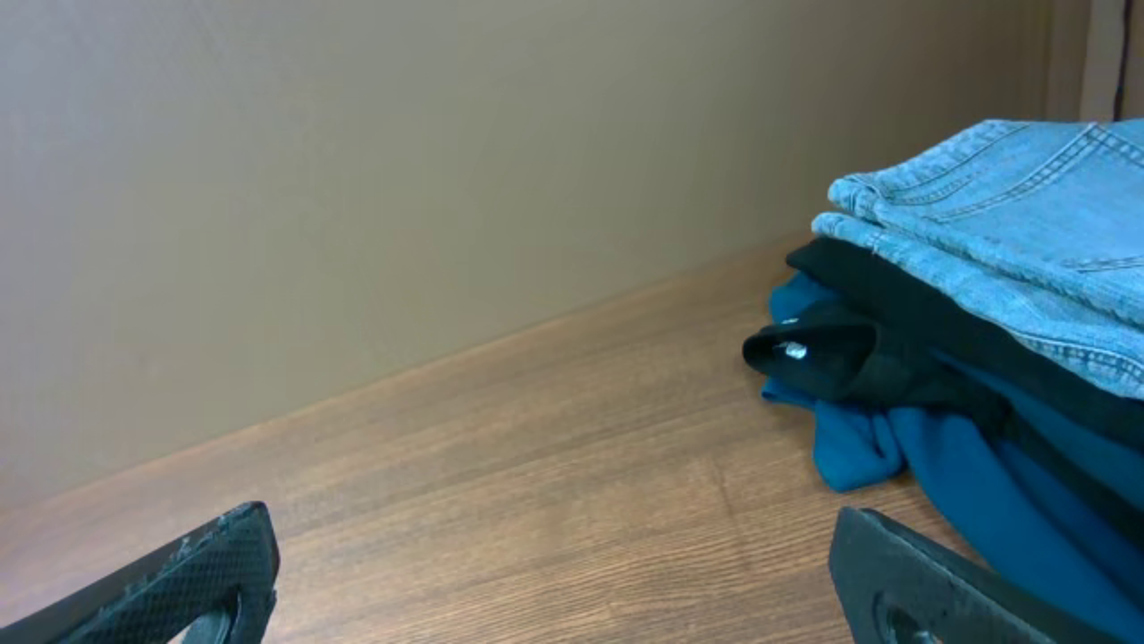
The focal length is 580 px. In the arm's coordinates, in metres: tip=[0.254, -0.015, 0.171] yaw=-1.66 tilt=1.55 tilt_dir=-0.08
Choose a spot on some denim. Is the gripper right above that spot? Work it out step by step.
Denim: at (1003, 215)
Going straight down, the gripper lands: below the image
Error right in the image ≈ 0.260 m
Error up in the image ≈ 0.303 m
Image right, in the arm's axes = (cos(yaw), sin(yaw)) = (cos(-1.66), sin(-1.66)) = (-0.089, -0.996)
Image up, in the arm's axes = (-sin(yaw), cos(yaw)) = (0.996, -0.089)
Move = error right × image right + error up × image up = 0.260 × (-0.089, -0.996) + 0.303 × (0.996, -0.089) = (0.279, -0.286) m
New position = tip + move = (0.254, -0.015) + (0.279, -0.286) = (0.533, -0.301) m
Distance to move = √(0.279² + (-0.286)²) = 0.400 m
Lined up (within 0.02 m)? 0.400 ≥ 0.02, so no
